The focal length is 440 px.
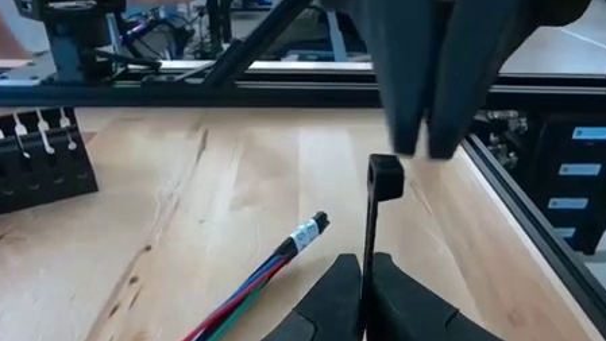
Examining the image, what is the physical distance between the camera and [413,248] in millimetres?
249

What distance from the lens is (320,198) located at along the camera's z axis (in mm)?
297

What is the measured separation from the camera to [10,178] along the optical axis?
0.273 metres

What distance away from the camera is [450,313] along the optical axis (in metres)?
0.071

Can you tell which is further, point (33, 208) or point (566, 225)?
point (566, 225)

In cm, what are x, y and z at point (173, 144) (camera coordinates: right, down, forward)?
(-10.8, -2.1, 37.2)

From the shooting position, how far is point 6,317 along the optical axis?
0.665 ft

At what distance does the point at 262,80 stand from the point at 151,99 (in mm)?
113

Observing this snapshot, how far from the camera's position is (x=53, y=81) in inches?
17.46

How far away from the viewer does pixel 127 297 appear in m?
0.215

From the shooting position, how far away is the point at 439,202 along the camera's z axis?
29.2cm

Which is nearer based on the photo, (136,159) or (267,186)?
(267,186)

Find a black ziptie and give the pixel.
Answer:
[373, 217]

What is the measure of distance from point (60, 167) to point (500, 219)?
11.22 inches

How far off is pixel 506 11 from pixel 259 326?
0.539ft

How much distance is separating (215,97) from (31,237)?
0.230 metres

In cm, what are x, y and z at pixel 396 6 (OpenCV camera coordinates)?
(1.8, -3.2, 8.8)

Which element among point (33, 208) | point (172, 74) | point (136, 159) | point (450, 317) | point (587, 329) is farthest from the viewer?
point (172, 74)
